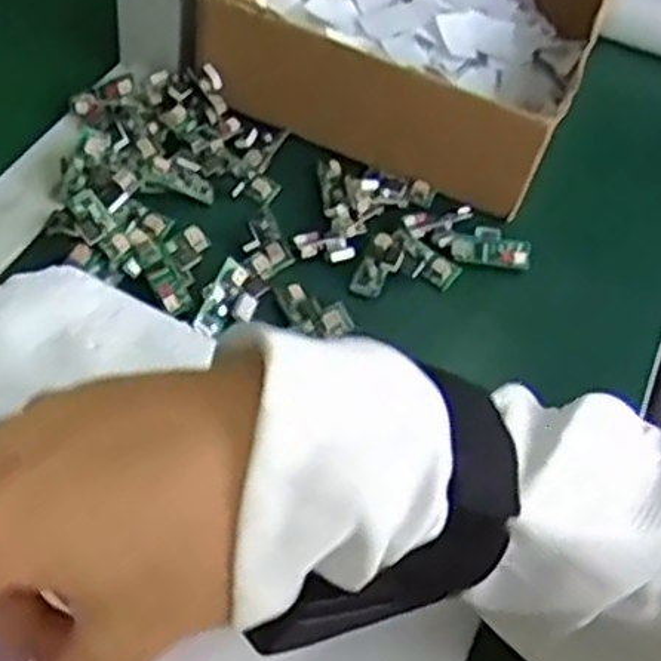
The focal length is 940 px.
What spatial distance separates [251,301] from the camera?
1.448 ft

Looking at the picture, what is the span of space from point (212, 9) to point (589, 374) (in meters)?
0.271

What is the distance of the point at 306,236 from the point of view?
18.69 inches

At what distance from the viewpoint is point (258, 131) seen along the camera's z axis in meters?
0.516

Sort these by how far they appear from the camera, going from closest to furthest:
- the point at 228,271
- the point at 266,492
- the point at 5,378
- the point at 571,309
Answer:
1. the point at 266,492
2. the point at 5,378
3. the point at 228,271
4. the point at 571,309

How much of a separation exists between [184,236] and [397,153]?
128 millimetres

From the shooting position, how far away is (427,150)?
50.0 cm

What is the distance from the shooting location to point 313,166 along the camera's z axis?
0.511m

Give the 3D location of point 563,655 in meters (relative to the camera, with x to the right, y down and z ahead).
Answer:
(0.080, 0.112, 0.338)

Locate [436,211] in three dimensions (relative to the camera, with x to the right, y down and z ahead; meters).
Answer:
(0.058, -0.065, 0.518)

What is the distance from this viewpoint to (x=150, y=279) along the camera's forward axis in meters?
0.443

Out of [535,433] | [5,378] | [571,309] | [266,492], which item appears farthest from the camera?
[571,309]

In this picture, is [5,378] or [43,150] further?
[43,150]

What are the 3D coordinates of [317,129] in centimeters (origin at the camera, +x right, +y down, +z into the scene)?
(-0.7, -11.2, 52.3)

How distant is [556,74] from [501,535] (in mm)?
371

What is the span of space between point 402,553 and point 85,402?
9.4cm

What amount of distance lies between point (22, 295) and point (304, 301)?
0.426 feet

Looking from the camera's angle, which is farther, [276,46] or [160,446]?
[276,46]

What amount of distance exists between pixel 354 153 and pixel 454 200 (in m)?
0.061

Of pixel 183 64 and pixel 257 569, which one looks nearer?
pixel 257 569

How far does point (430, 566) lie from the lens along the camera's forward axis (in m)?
0.272

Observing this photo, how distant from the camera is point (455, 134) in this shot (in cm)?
48.3

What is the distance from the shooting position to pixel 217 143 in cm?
50.6
